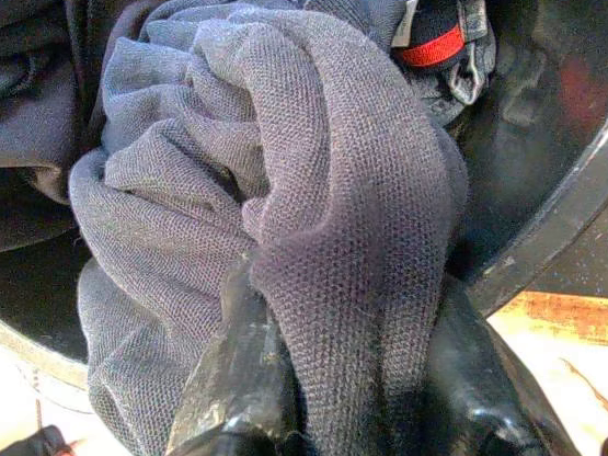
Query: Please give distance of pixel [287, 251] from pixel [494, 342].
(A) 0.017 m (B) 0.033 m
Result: (B)
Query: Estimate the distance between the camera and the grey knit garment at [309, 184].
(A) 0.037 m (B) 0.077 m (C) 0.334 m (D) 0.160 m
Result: (B)
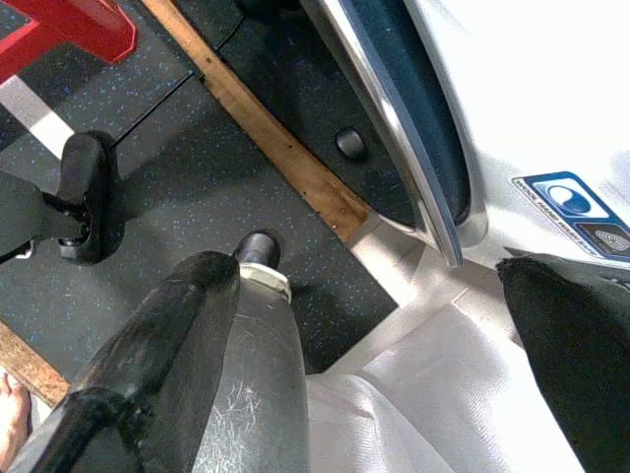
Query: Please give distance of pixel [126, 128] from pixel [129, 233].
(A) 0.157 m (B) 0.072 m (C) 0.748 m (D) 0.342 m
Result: (A)
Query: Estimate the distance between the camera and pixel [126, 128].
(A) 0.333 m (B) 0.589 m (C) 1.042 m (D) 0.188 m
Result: (B)
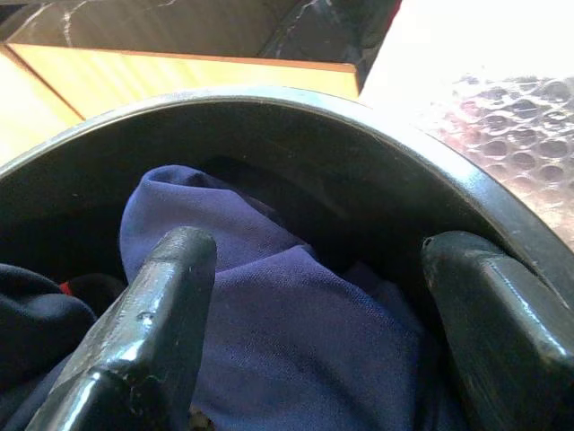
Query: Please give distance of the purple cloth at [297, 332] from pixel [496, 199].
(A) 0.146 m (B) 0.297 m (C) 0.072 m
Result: (C)
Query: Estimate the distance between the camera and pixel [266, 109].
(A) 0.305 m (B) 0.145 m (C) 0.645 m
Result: (B)
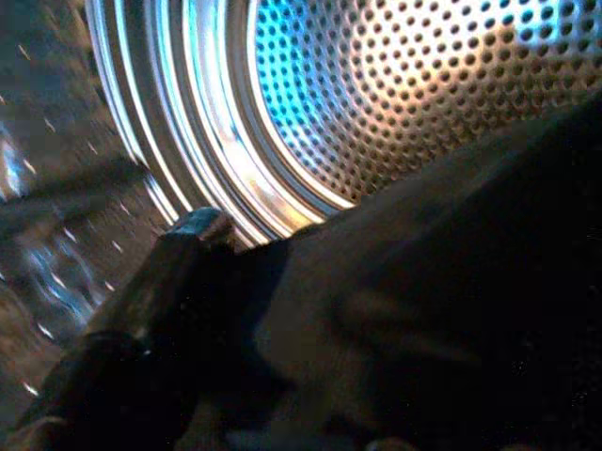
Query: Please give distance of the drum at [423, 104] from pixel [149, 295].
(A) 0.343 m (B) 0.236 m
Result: (A)
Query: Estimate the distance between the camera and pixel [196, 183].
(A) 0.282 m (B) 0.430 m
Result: (B)
